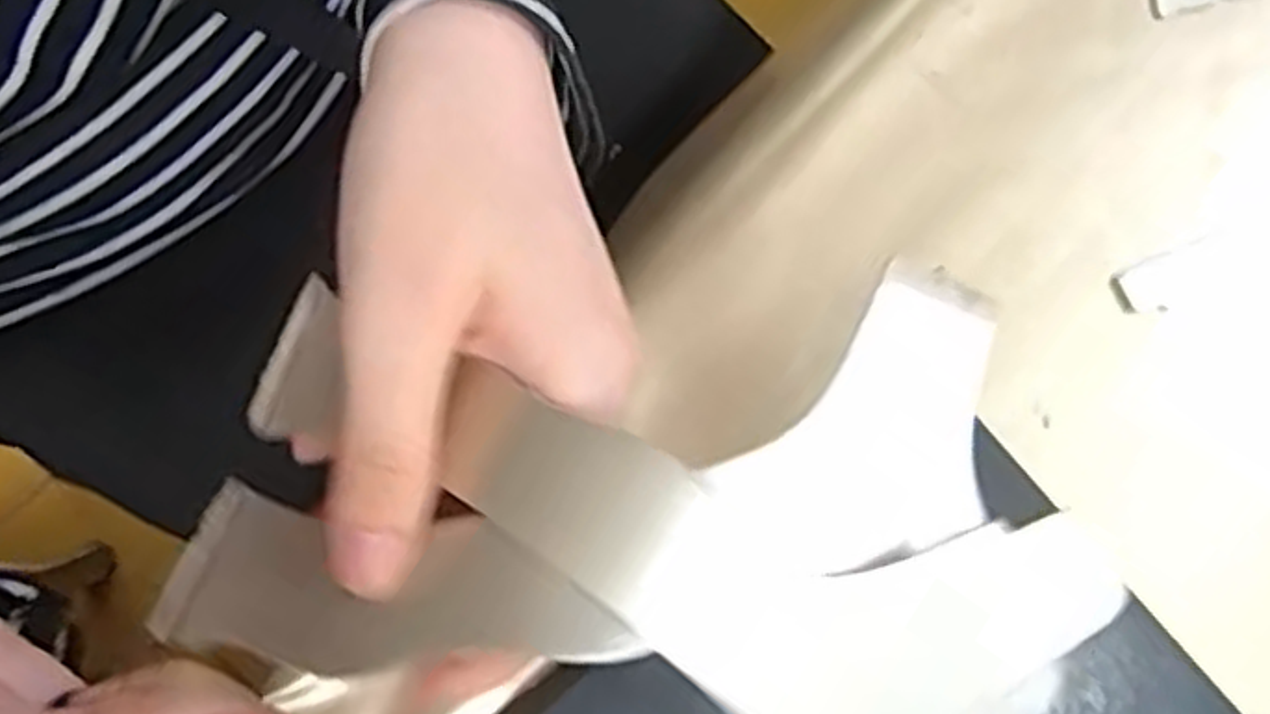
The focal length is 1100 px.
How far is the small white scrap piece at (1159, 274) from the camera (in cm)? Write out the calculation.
Endpoints: (1113, 295), (1226, 245)
Actual span ≈ 4.2 cm
Apparent span = sqrt((1226 - 1113)^2 + (295 - 245)^2) = 124 px
Distance = focal length * actual span / apparent span = 1100 * 4.2 / 124 = 37.3 cm
